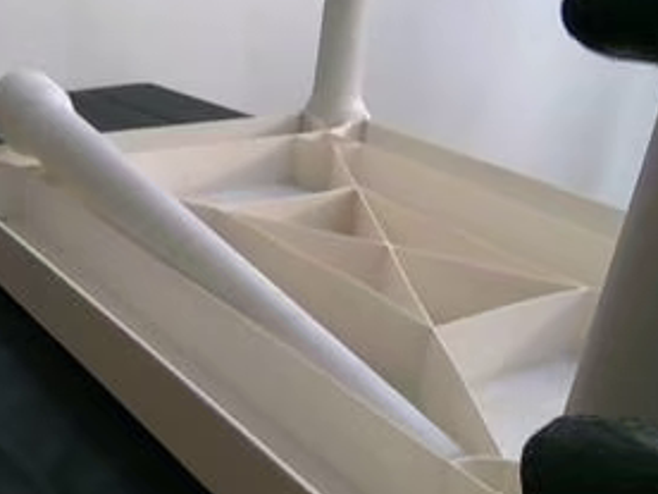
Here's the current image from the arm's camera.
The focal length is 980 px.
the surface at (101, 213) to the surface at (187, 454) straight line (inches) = 6.6
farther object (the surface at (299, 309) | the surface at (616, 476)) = surface at (299, 309)
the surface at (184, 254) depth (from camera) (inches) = 15.2
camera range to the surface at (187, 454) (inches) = 11.6
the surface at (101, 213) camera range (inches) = 16.9
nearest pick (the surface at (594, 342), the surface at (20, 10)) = surface at (594, 342)
